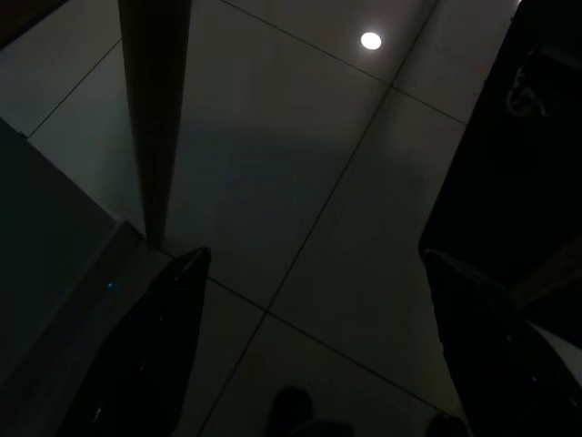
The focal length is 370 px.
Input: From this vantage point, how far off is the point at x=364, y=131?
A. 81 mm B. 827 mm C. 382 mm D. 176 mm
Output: B
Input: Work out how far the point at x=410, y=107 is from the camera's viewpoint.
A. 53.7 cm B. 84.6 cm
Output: B
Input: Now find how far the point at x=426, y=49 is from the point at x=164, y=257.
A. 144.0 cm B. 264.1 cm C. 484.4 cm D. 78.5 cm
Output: D
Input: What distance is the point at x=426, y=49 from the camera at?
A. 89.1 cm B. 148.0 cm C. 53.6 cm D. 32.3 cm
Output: A
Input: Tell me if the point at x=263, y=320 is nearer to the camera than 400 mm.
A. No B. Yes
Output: A
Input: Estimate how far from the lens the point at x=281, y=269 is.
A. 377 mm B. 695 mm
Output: B
